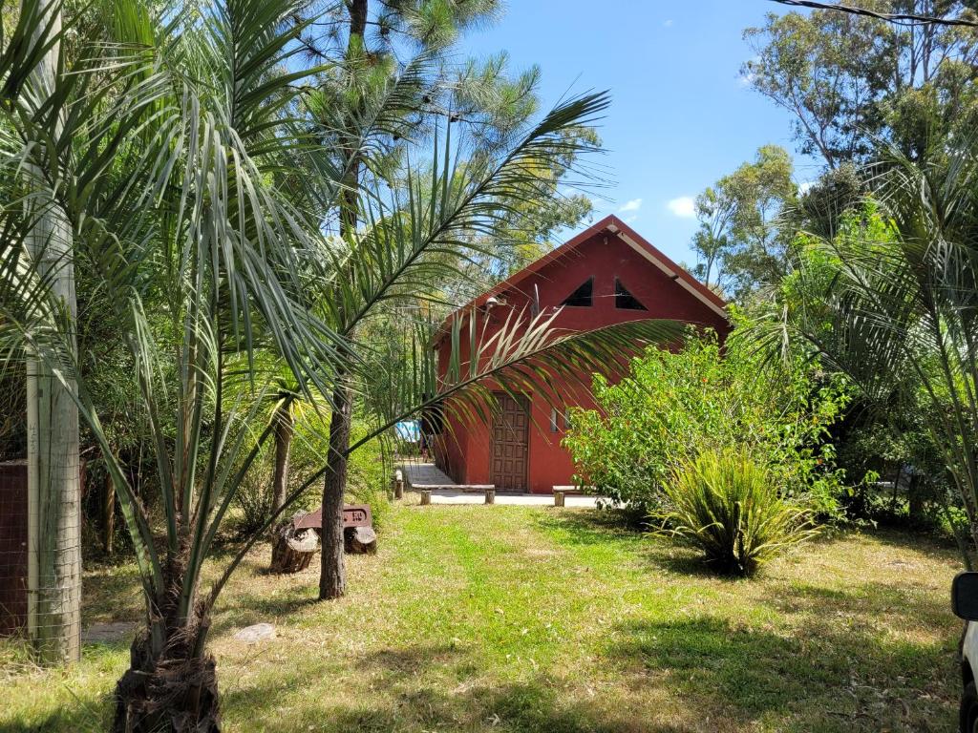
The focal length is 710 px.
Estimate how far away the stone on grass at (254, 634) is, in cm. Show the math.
Opposite edges: (233, 637), (275, 630)
Physical span ~ 36.5 cm
Span in the image = sqrt((275 - 233)**2 + (637 - 630)**2) = 43 px
Distance = focal length * physical span / span in the image = 710 * 36.5 / 43 = 602.7 cm
